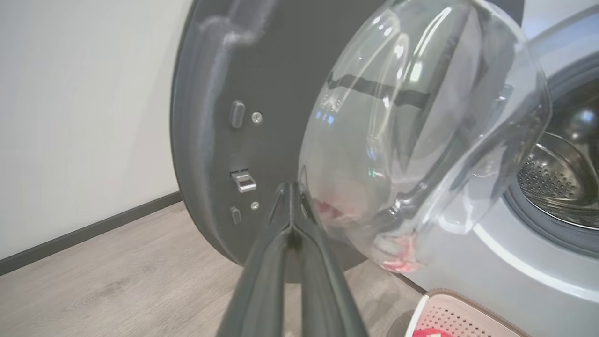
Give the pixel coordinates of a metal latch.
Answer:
[243,182]

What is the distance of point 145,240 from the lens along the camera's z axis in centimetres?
71.6

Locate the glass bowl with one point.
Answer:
(421,117)

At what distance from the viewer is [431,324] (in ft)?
1.610

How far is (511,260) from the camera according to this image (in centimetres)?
44.1

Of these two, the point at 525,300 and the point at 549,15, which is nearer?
the point at 549,15

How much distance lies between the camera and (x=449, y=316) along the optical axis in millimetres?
480

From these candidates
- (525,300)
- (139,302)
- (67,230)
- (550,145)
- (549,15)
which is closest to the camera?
(549,15)

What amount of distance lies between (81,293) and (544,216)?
3.439 feet

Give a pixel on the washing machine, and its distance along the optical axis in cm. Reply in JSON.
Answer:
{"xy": [514, 281], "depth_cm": 44.2}

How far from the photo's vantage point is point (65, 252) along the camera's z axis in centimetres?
66.1

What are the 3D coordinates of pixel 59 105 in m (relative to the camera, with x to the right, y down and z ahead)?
(-0.584, -0.138, 0.534)

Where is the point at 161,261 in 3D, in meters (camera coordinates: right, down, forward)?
(-0.398, 0.292, 0.660)

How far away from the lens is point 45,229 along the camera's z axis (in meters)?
0.631

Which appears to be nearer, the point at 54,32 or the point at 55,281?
the point at 54,32

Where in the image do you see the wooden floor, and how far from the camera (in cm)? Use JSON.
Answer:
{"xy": [117, 281], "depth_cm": 59.9}

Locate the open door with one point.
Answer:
(262, 70)

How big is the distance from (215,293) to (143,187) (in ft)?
1.451

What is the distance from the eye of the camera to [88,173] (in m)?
0.647

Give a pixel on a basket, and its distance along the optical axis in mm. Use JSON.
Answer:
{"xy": [449, 313], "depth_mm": 479}

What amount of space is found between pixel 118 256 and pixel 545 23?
106.8 centimetres

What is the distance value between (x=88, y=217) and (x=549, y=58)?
3.786 ft

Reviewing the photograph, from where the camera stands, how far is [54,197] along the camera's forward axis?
0.615m
